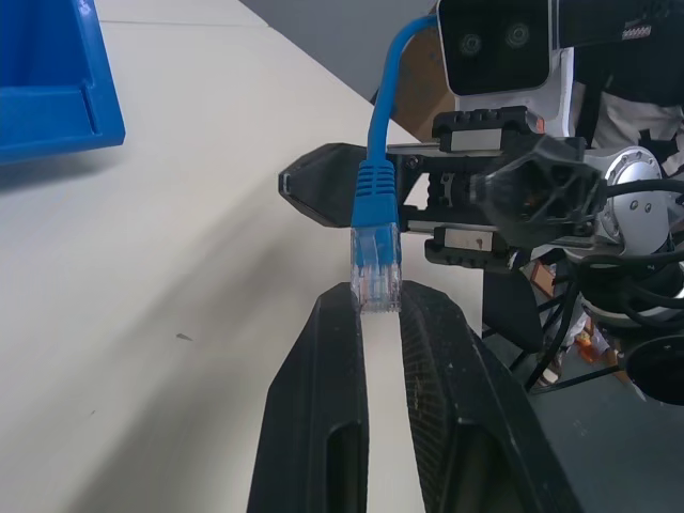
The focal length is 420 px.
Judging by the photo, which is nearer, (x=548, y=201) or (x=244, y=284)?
(x=548, y=201)

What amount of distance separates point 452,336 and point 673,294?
26.0 cm

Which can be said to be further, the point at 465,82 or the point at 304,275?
the point at 304,275

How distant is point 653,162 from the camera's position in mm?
251

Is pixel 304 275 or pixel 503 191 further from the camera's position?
pixel 304 275

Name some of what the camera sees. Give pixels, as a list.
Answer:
- blue cable [377,224]

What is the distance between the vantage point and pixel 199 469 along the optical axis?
0.151 meters

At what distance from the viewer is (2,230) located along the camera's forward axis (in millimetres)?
170

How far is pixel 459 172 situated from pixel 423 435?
0.125m

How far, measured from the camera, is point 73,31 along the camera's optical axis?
0.185m

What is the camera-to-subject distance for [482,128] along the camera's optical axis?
6.30 inches

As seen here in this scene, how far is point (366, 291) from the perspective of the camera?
94mm

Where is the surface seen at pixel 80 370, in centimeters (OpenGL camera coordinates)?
(-9.5, -4.1, -15.1)

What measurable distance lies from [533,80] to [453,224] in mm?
62

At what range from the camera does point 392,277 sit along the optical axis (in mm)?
96

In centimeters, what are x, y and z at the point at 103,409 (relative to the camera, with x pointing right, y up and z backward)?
(-8.4, -5.4, -14.7)

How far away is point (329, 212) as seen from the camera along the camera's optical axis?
17.0 cm

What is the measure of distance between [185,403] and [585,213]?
0.510 feet
